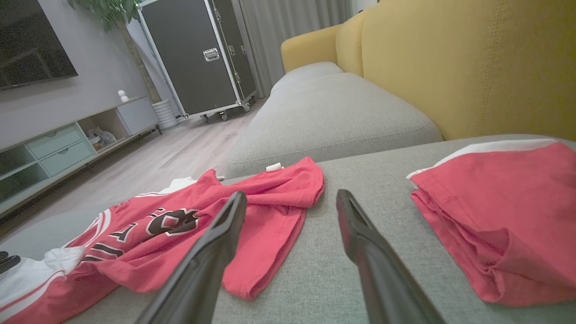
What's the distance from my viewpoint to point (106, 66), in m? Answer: 2.531
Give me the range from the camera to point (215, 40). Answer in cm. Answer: 217.5
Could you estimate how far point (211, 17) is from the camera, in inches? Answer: 81.7
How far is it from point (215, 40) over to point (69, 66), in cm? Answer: 142.2
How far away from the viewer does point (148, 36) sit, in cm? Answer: 219.0
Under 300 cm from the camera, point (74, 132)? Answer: yes
